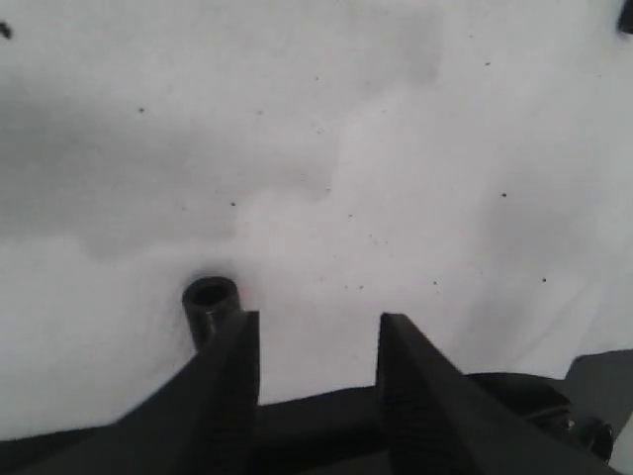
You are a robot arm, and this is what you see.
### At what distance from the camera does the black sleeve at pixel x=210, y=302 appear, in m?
0.155 metres

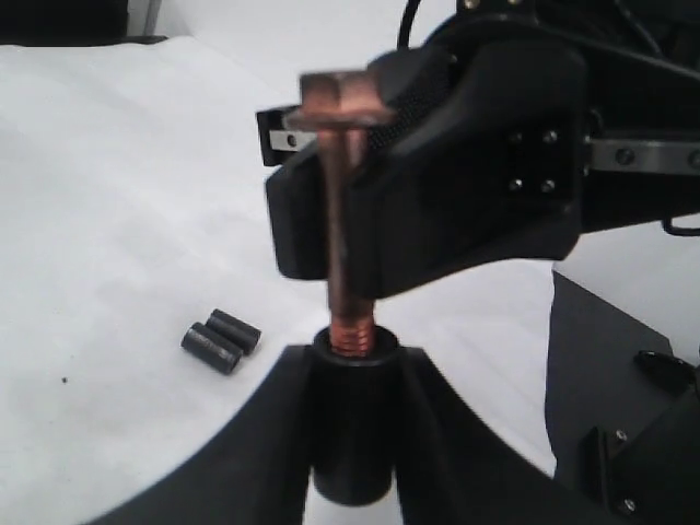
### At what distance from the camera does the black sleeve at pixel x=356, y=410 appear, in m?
0.103 metres

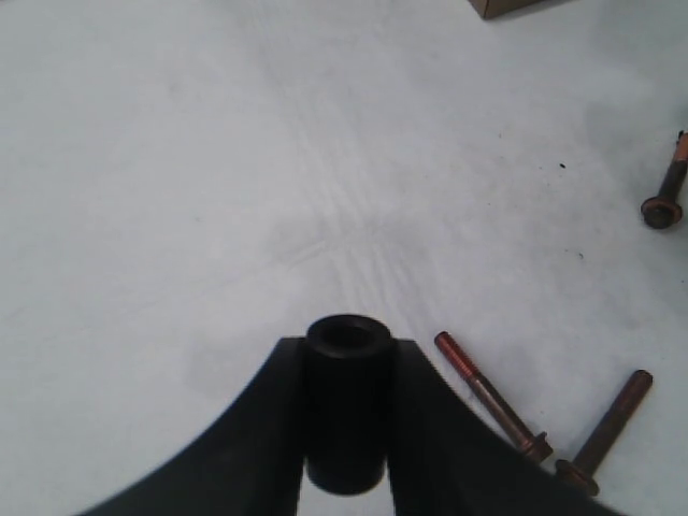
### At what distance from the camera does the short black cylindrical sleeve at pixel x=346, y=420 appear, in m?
0.105 metres

